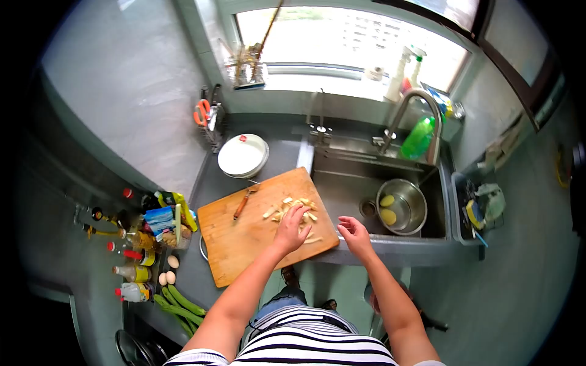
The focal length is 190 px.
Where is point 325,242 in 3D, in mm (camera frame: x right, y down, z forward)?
(89, 181, 620)

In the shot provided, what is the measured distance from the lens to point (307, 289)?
1254 mm

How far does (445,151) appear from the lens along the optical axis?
2.430ft

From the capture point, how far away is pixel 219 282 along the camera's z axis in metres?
0.571

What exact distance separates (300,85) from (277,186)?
42.6 cm

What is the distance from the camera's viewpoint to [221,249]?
63.2 centimetres

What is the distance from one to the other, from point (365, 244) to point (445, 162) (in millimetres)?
716

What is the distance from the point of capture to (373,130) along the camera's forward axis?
0.797m

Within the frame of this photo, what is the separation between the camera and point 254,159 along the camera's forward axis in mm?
705

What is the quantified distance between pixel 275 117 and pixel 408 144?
62.3cm

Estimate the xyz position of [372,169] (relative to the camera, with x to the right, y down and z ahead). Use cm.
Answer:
(55.3, -15.7, 134.7)

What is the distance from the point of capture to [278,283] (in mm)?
1293

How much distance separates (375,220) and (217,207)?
29.33 inches

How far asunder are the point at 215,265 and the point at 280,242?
13.56 inches

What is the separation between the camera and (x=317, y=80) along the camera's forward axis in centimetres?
70.7

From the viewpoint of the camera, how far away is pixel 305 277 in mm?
1293

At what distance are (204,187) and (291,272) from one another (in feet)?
2.903

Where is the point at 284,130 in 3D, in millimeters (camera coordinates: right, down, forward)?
(-68, -274, 840)
